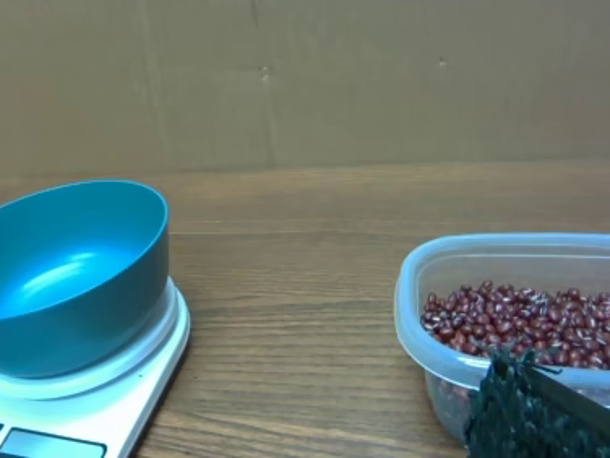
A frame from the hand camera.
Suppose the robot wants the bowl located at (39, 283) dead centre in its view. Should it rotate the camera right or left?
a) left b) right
a)
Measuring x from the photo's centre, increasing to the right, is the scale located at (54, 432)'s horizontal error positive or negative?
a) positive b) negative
b)
